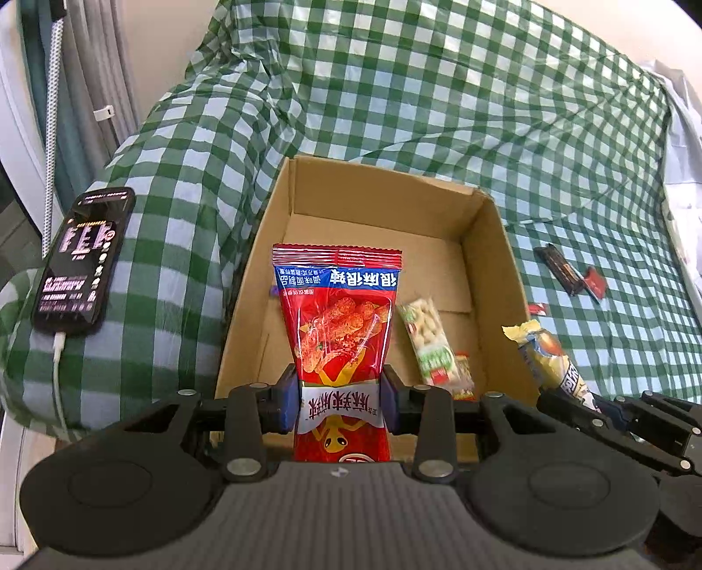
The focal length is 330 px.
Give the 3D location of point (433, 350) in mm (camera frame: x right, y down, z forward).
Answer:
(98, 62, 336)

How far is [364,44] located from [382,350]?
2.021 ft

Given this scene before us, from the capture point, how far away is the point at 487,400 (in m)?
0.09

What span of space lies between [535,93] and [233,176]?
2.091 feet

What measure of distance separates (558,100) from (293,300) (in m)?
0.74

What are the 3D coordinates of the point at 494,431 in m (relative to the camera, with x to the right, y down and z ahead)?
(0.038, 0.034, 0.069)

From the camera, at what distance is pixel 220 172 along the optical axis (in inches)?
14.24

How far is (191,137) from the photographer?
352mm

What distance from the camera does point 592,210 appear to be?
0.61 metres

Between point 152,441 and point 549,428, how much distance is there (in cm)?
10.0

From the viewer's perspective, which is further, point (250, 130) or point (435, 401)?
point (250, 130)

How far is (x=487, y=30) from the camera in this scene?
44.9cm

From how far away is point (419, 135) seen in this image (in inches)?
22.88

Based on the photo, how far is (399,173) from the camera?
1.293 ft

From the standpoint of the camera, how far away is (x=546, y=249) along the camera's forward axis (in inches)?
20.79

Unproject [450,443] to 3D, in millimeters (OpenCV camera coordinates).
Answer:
(25, 34, 66)

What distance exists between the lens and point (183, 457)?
0.06 meters

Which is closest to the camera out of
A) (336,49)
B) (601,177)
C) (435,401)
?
(435,401)

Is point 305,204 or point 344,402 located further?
point 305,204

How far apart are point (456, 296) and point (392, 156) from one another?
282mm

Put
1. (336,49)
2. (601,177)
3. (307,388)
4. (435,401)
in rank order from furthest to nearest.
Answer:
(601,177)
(336,49)
(307,388)
(435,401)

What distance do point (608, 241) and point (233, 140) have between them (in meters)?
0.83
